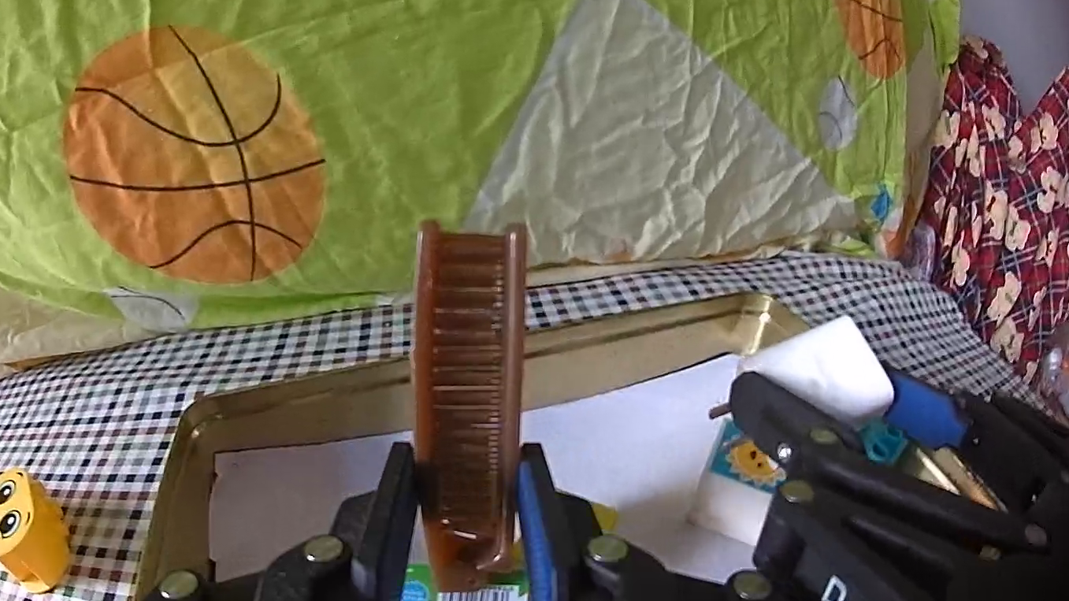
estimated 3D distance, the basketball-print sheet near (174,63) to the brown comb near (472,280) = 21.9 cm
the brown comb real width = 2.3 cm
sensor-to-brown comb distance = 10.2 cm
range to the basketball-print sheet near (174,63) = 18.8 cm
